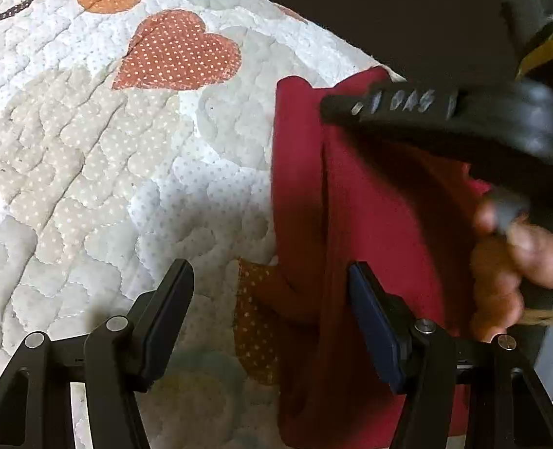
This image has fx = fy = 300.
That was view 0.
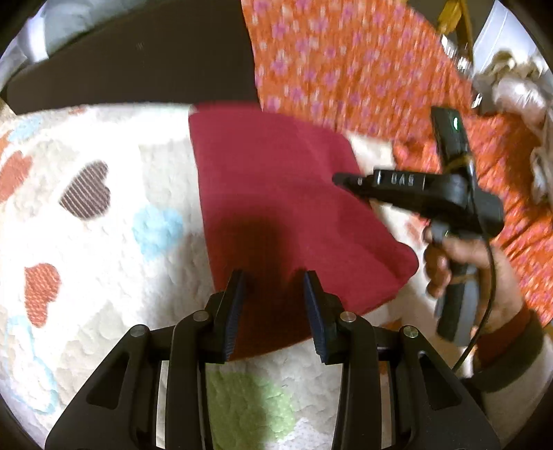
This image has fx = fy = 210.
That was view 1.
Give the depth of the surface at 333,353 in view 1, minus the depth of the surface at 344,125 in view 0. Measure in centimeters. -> -8.6
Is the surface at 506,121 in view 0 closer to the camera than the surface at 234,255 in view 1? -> Yes.
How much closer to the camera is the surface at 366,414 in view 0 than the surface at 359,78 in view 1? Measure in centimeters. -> 24.2
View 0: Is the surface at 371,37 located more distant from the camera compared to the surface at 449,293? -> Yes.
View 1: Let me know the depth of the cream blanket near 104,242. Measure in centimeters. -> 14.7
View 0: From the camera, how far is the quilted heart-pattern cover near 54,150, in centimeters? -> 11.9
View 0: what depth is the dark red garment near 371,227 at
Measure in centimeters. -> 13.5
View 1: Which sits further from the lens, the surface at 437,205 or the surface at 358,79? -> surface at 358,79
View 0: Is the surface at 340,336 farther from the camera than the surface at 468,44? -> No.
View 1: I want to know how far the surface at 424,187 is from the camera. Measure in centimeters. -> 12.7
